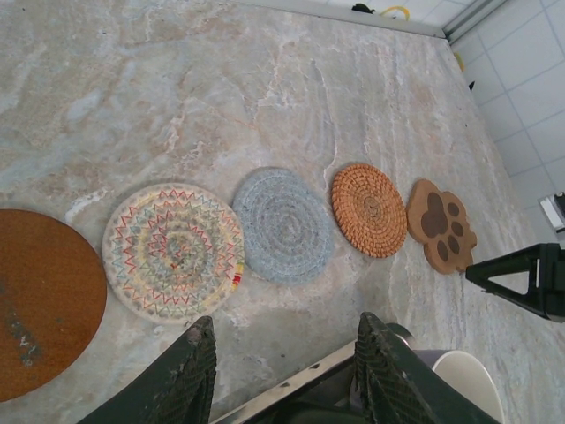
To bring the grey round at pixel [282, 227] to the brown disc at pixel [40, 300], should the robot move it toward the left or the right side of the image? left
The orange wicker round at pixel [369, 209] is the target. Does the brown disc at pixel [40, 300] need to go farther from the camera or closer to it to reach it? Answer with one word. farther
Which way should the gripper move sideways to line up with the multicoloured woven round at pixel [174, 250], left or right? left
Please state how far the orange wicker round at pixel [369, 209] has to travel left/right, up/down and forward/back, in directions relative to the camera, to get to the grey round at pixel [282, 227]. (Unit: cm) 9.4 cm to the left; 1.7 cm down; 6.2 cm back
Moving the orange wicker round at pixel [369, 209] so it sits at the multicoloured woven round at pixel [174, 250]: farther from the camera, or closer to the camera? closer
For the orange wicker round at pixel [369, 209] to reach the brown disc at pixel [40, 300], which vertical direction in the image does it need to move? down
